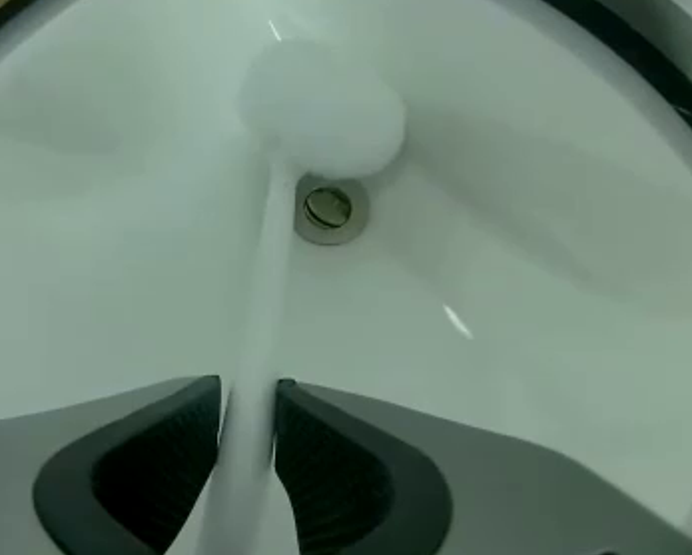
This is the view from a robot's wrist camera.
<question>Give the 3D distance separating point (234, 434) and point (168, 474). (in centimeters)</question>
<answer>That's roughly 3.1cm.</answer>
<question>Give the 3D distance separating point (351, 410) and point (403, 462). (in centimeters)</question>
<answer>That's roughly 2.7cm.</answer>
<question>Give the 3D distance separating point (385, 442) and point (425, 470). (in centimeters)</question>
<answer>That's roughly 1.3cm.</answer>
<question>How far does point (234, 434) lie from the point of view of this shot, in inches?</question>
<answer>Somewhere near 3.9in.</answer>
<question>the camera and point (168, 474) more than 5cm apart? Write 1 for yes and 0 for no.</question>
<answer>1</answer>
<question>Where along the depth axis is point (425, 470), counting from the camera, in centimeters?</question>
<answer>The depth is 6.0cm.</answer>
